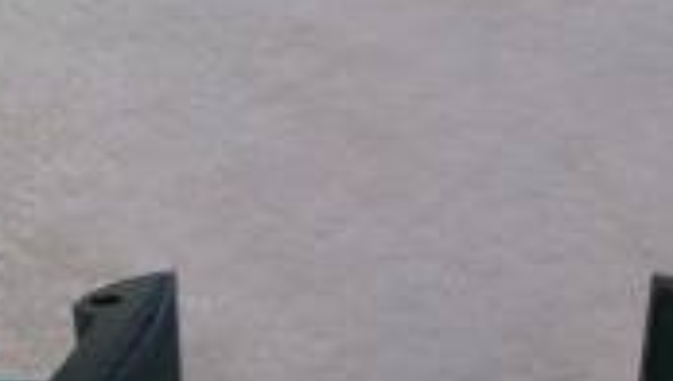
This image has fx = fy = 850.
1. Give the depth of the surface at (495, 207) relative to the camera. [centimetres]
approximately 18 cm
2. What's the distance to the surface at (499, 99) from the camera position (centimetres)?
approximately 21 cm
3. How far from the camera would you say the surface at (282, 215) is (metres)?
approximately 0.18 m
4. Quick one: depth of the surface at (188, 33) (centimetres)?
approximately 22 cm
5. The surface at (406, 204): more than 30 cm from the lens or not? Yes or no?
no
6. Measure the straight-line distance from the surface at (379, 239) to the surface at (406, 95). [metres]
approximately 0.04 m
